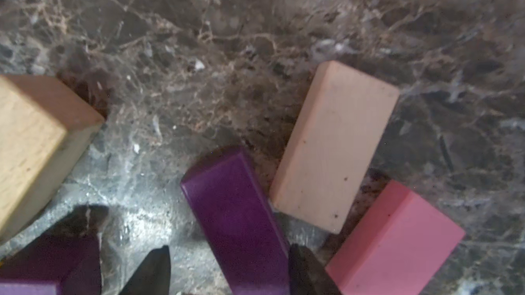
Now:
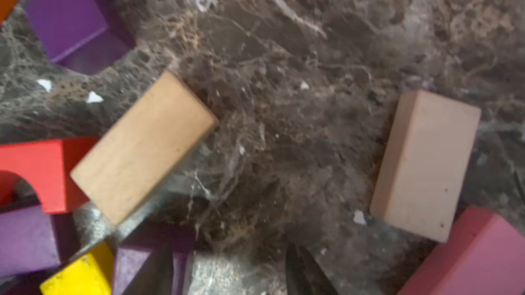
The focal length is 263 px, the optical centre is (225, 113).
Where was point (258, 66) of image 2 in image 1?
[142, 48]
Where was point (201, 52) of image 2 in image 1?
[72, 38]
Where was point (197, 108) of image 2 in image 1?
[41, 117]
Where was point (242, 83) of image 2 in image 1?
[126, 71]
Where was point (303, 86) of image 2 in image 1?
[198, 66]
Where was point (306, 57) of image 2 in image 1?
[198, 31]
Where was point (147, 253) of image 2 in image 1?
[18, 284]
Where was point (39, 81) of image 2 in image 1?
out of view
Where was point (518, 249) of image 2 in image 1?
[434, 225]
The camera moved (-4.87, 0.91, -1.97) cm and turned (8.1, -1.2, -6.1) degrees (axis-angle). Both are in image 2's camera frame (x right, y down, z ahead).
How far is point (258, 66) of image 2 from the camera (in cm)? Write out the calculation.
In image 1: (142, 48)
Lens distortion: small
With the camera's turn undone = (142, 48) rotated by (-8.1, 1.2, 6.1) degrees = (155, 79)
Parallax in x = 155 - 258 = -103 px
Pixels from centre = 155 - 225 = -70 px
Depth = (focal length · move right - pixels from centre · move ahead) / parallax = (263 · (-4.87) - (-70) · (-1.97)) / (-103) = (-1280.81 - 137.9) / (-103) = -1418.71 / (-103) = 13.8 cm
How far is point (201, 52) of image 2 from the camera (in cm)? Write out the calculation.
In image 1: (72, 38)
Lens distortion: small
With the camera's turn undone = (72, 38) rotated by (-8.1, 1.2, 6.1) degrees = (91, 63)
Parallax in x = 91 - 201 = -110 px
Pixels from centre = 91 - 225 = -134 px
Depth = (focal length · move right - pixels from centre · move ahead) / parallax = (263 · (-4.87) - (-134) · (-1.97)) / (-110) = (-1280.81 - 263.98) / (-110) = -1544.79 / (-110) = 14.0 cm
